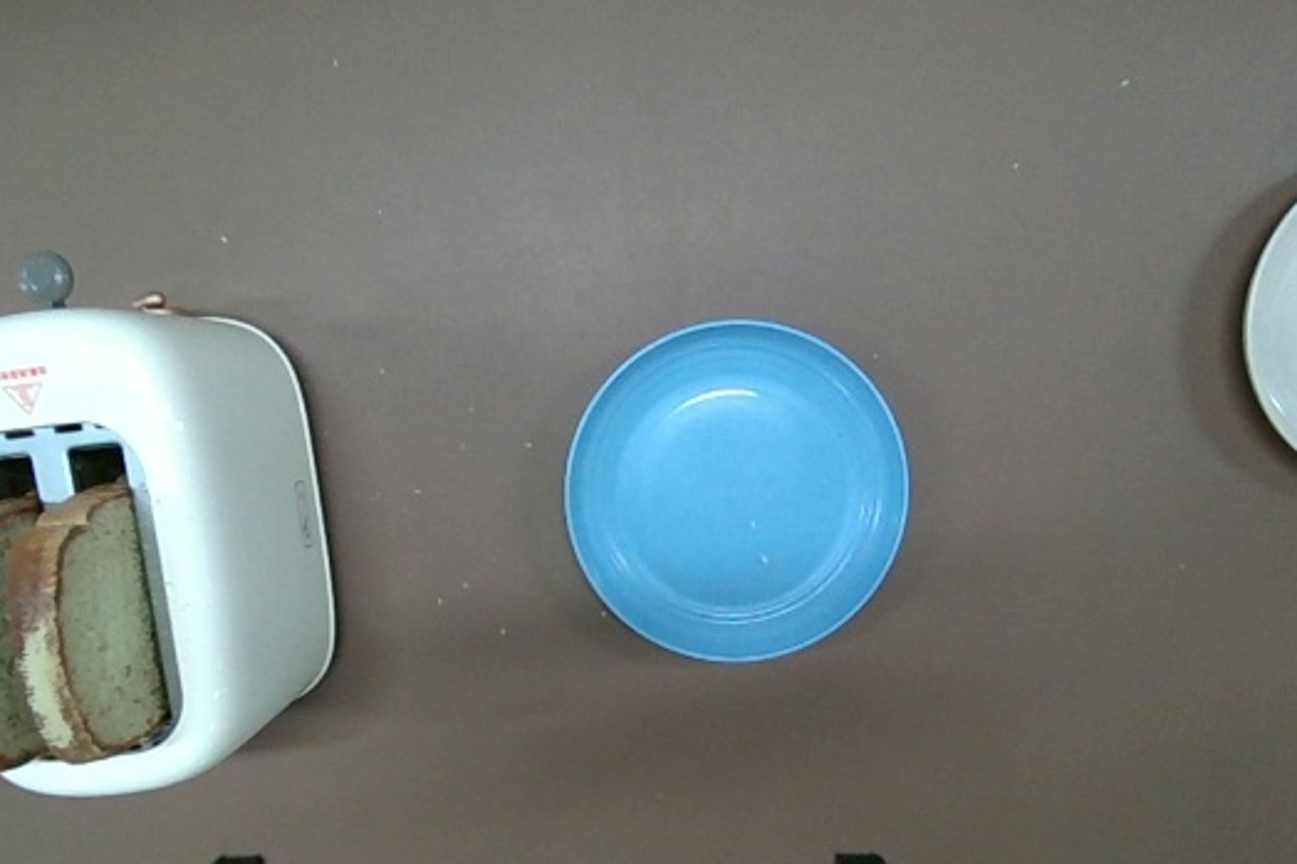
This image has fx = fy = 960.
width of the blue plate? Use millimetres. 198 mm.
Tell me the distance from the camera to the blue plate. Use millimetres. 570 mm.
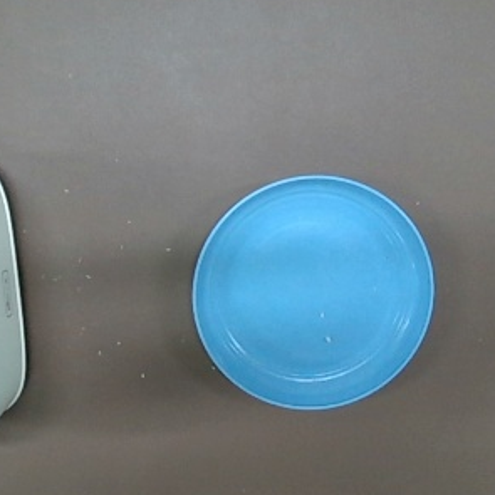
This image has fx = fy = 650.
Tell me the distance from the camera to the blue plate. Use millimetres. 550 mm.
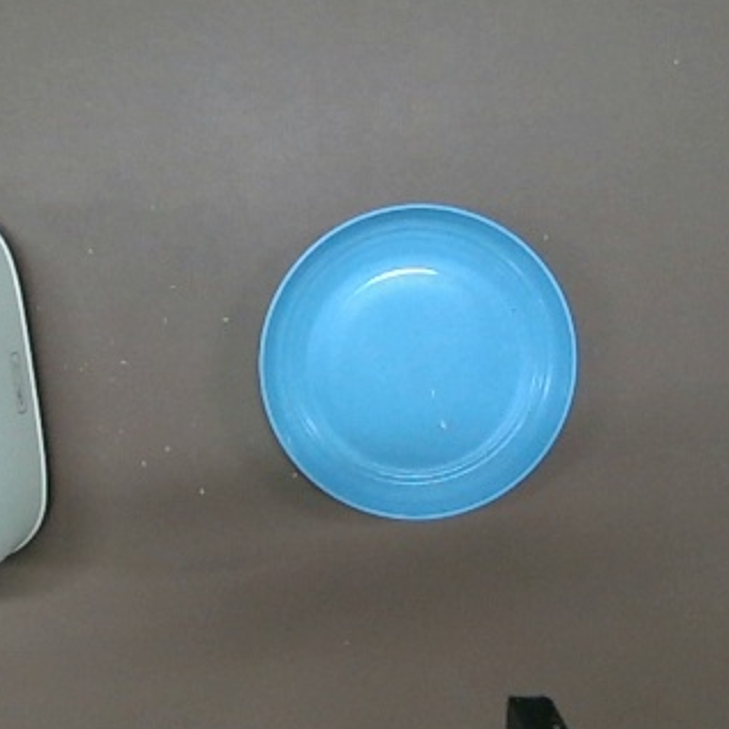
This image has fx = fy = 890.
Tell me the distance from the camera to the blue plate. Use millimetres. 570 mm.
